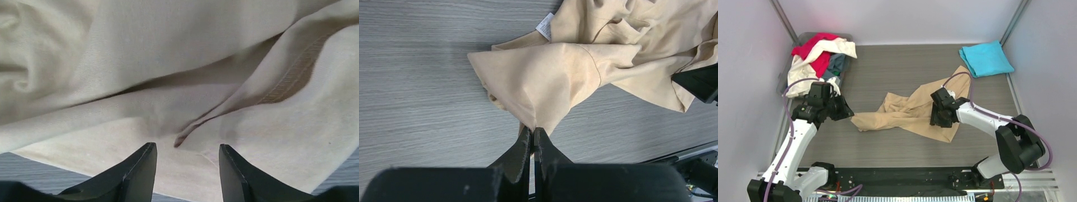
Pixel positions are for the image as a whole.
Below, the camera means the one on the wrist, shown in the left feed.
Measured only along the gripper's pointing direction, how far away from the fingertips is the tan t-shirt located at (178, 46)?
0.026 metres
